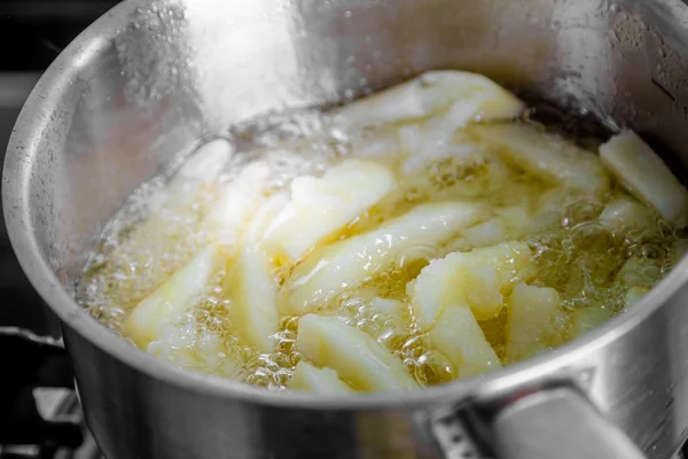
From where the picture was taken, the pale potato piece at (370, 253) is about three hundred fifty-eight millimetres away.
